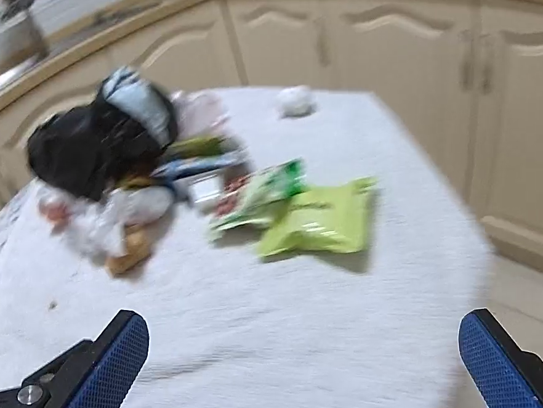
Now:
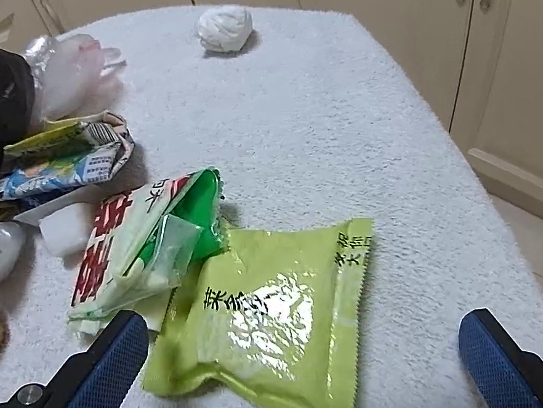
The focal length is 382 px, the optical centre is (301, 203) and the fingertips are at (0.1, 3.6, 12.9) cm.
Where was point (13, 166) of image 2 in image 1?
[174, 157]
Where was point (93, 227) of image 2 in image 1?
[227, 189]
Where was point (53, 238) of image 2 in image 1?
[200, 193]
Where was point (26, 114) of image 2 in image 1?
[180, 132]
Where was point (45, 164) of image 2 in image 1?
[196, 157]
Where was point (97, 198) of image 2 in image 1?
[228, 176]
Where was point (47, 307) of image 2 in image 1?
[188, 234]
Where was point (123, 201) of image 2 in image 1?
[247, 173]
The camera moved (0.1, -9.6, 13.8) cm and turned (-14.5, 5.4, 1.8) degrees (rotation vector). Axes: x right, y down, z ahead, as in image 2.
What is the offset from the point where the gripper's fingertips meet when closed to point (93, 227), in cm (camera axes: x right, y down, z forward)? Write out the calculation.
Match in image 1: (227, 189)
Lens distortion: large, but it has little effect on this depth
Without the rotation = (227, 189) rotated by (14.5, -5.4, -1.8) degrees = (183, 91)
Disparity in y = 91 - 227 = -136 px
Pixels from centre = 91 - 203 = -112 px
Depth = (focal length * move down - pixels from centre * move ahead) / disparity = (382 * (-9.6) - (-112) * 13.8) / (-136) = (-3667.2 - (-1545.6)) / (-136) = -2121.6 / (-136) = 15.6 cm
Right of the camera ~ -9.5 cm
Down from the camera ~ 1.1 cm
Offset = (right, down, depth) - fingertips = (-9.5, 1.1, 15.6) - (0.1, 3.6, 12.9) = (-9.6, -2.5, 2.7) cm
Between the fingers? no
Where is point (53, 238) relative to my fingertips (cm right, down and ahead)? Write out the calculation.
Match in image 1: (200, 193)
Lens distortion: large, but it has little effect on this depth
Without the rotation = (200, 193) rotated by (14.5, -5.4, -1.8) degrees = (153, 96)
Disparity in y = 96 - 238 = -142 px
Pixels from centre = 96 - 203 = -107 px
Depth = (focal length * move down - pixels from centre * move ahead) / disparity = (382 * (-9.6) - (-107) * 13.8) / (-142) = (-3667.2 - (-1476.6)) / (-142) = -2190.6 / (-142) = 15.4 cm
Right of the camera ~ -11.8 cm
Down from the camera ~ 1.6 cm
Offset = (right, down, depth) - fingertips = (-11.8, 1.6, 15.4) - (0.1, 3.6, 12.9) = (-11.9, -2.0, 2.5) cm
Between the fingers? no
